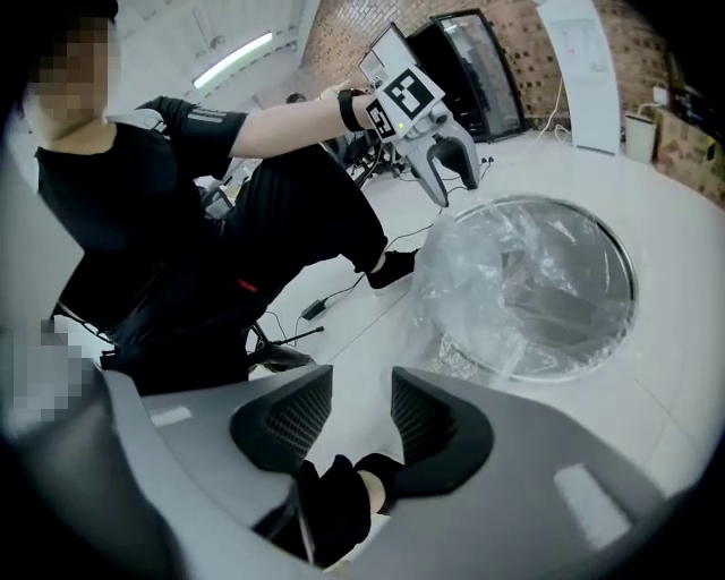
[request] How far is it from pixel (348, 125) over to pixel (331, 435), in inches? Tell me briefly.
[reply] Around 30.0 in.
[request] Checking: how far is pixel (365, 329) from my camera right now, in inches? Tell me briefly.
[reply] The depth is 23.5 in.
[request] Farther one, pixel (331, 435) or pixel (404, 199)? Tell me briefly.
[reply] Pixel (404, 199) is deeper.
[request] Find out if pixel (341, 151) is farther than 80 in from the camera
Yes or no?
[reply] No
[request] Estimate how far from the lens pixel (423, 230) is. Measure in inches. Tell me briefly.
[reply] It's roughly 28.9 in from the lens.
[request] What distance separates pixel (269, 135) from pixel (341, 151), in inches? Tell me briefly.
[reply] Estimated: 58.6 in.
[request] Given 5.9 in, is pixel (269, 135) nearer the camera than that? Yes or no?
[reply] No
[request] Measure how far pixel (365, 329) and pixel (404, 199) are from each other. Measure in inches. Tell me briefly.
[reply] Somewhere around 33.7 in.
